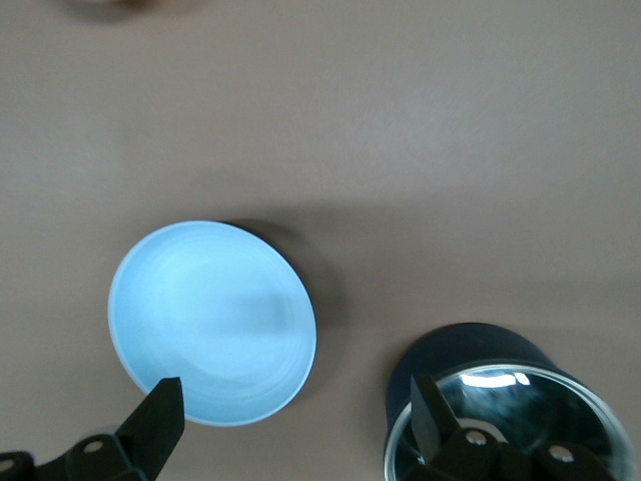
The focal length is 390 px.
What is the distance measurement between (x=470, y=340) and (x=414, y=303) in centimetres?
5.8

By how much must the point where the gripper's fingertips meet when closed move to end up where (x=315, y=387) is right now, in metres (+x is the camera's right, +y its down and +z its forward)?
(0.004, 0.081, 0.211)

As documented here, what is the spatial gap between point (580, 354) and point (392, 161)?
0.238 metres

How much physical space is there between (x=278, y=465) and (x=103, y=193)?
0.320 m

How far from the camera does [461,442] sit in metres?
0.102

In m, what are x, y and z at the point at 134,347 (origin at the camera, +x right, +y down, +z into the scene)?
(-0.184, 0.103, 0.376)

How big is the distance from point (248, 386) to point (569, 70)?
1.278 ft

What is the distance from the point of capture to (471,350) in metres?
0.292

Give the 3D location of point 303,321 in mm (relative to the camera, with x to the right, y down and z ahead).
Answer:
(-17, 72, 356)

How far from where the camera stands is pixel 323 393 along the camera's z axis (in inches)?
14.76

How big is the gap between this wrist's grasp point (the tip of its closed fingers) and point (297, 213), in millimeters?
203

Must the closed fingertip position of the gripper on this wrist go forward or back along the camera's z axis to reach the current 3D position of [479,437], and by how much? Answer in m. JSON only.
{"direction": "back", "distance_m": 0.061}

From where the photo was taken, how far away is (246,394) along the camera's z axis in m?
0.374

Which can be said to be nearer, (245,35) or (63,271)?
(245,35)

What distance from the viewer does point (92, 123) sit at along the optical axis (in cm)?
35.4

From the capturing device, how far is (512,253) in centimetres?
33.2

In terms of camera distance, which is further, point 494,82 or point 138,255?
point 138,255

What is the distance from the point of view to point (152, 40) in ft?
1.098

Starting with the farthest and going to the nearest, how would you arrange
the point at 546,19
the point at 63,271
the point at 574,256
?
the point at 63,271 → the point at 574,256 → the point at 546,19

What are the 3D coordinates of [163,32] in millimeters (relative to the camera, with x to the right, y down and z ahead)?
(-138, -181, 332)

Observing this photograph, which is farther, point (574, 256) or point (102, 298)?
point (102, 298)

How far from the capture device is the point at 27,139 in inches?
14.34

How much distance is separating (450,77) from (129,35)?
0.278 m

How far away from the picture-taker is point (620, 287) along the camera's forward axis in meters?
0.326

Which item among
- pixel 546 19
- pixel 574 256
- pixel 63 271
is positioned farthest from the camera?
pixel 63 271

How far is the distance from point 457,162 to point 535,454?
0.264 meters

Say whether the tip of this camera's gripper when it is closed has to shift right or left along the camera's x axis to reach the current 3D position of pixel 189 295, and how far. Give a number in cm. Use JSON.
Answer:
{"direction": "left", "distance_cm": 11.7}
